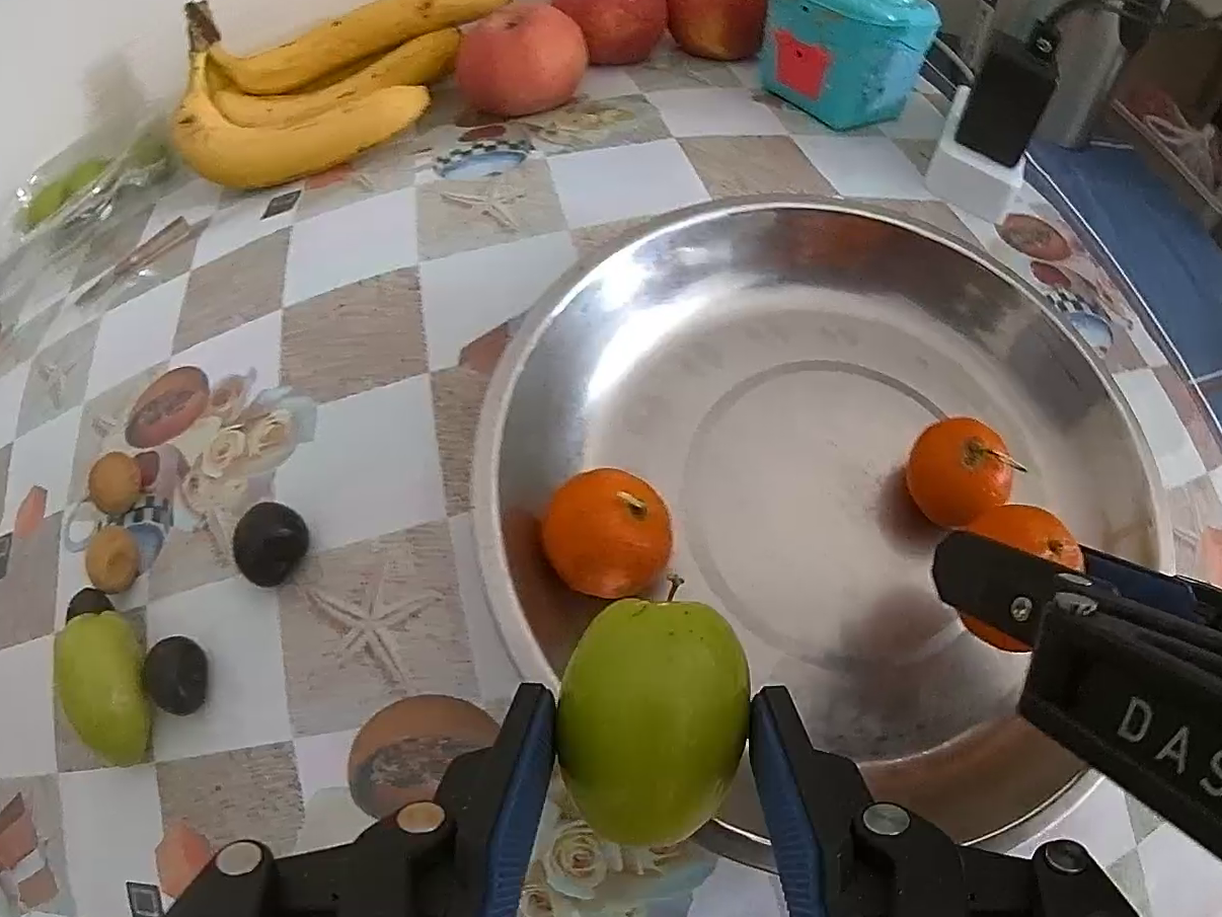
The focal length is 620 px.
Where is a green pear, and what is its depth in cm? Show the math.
Position in the image: (654, 684)
Edges: (557, 711), (748, 711)
Size in pixels = 748 - 557 = 191 px
Physical size ≈ 3.6 cm
Depth = focal length × physical size / size in pixels = 620 × 3.6 / 191 = 11.7 cm
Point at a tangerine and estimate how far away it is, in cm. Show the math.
Position in the image: (609, 529)
Edges: (560, 486), (653, 579)
Size in pixels = √((653 - 560)² + (579 - 486)²) = 132 px
Physical size ≈ 3.5 cm
Depth = focal length × physical size / size in pixels = 620 × 3.5 / 132 = 16.4 cm
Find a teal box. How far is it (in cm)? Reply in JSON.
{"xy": [845, 40], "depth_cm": 23.2}
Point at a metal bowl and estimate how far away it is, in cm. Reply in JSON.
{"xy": [761, 355], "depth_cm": 22.1}
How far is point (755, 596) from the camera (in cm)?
18.8
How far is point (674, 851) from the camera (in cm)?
15.9
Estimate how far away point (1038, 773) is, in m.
0.146
